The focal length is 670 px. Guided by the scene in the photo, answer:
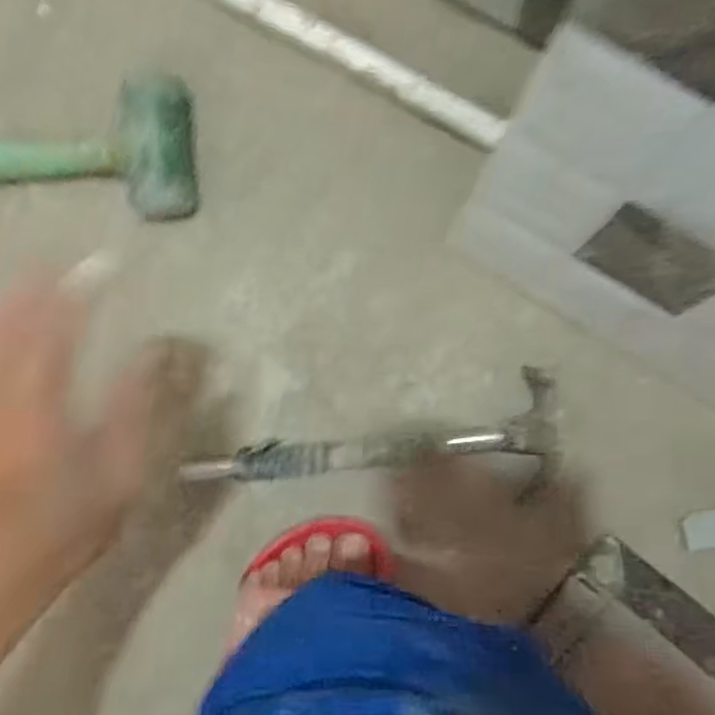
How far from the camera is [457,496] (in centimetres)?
49.1

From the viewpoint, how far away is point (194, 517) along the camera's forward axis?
1.695 ft

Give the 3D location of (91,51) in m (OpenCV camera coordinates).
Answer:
(-0.201, -0.231, 0.509)

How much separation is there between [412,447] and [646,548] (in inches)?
7.52

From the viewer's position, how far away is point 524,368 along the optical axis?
0.49 metres

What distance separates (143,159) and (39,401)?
211 millimetres

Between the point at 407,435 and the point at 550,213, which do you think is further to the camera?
the point at 407,435

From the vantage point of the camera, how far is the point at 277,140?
19.56 inches

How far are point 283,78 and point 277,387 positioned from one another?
0.745 feet

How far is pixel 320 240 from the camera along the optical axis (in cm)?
49.9

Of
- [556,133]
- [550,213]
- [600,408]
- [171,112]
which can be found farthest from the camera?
[600,408]

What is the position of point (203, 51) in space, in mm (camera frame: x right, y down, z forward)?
(-113, -225, 494)

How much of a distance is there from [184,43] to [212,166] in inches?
3.54

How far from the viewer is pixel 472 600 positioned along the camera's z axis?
0.50 m

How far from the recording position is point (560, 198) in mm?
375

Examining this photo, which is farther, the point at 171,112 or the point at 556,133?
the point at 171,112

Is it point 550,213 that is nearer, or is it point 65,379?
point 550,213

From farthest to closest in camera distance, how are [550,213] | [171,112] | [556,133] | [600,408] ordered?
[600,408]
[171,112]
[550,213]
[556,133]

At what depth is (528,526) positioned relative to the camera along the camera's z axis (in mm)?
488

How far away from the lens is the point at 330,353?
502 mm

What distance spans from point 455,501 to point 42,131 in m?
0.42

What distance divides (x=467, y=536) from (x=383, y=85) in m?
0.33

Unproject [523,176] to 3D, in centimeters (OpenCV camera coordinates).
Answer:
(9.2, -10.1, 37.4)
